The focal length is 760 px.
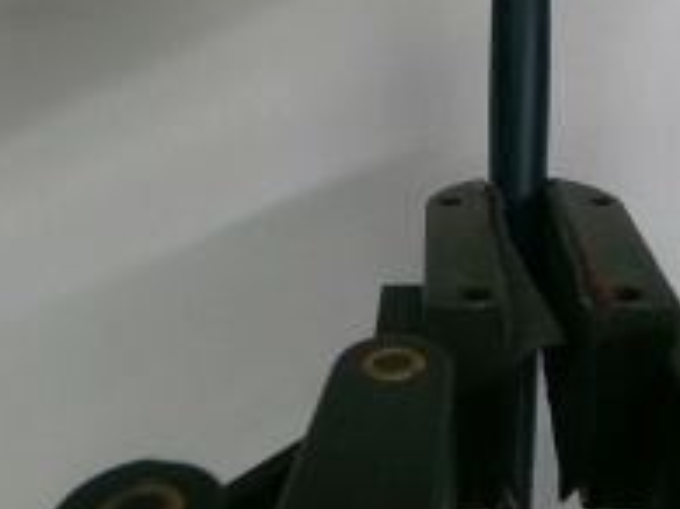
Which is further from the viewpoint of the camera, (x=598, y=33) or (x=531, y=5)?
(x=598, y=33)

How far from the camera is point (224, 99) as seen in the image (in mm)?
130

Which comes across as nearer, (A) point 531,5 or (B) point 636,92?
(A) point 531,5

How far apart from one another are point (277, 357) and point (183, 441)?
20 mm

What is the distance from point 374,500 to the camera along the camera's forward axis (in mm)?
52

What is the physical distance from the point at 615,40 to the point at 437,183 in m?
0.041

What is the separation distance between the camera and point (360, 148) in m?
0.128

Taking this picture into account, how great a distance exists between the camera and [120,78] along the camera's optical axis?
131mm

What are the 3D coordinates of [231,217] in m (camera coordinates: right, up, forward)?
(-0.017, 0.006, 0.129)

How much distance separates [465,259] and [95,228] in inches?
3.02

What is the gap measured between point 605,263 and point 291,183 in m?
0.067

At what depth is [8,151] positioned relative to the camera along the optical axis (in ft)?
0.433

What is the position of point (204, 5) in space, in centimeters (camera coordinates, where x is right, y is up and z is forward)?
(-2.3, 4.3, 13.1)

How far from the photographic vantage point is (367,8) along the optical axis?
0.129 m

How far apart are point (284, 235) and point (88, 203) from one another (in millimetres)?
32

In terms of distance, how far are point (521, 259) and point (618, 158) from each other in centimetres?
5.5

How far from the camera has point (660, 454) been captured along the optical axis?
0.068 m

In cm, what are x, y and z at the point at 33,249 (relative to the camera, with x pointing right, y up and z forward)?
(-4.9, 0.1, 13.1)

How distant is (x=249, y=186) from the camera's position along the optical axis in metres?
0.129

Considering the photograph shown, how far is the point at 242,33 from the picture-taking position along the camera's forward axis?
13.0cm

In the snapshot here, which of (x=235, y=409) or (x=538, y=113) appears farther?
(x=235, y=409)
